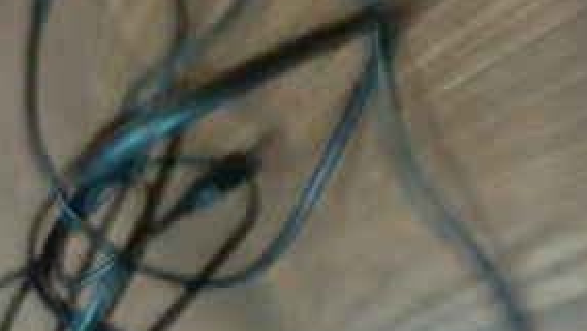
When you look at this picture and think about how far things are from the camera, which would you say is nearer, the spot at <449, 40> or the spot at <269, 172>?
the spot at <449, 40>
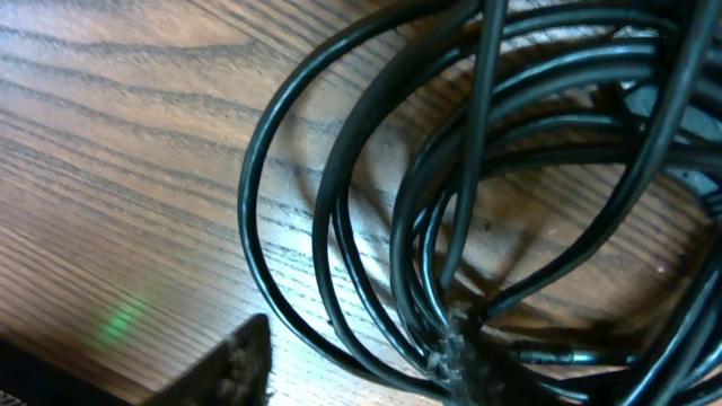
When you look at this picture and think about how far things are from the camera, which would you say is nearer, the spot at <91, 327> or the spot at <417, 300>?
the spot at <417, 300>
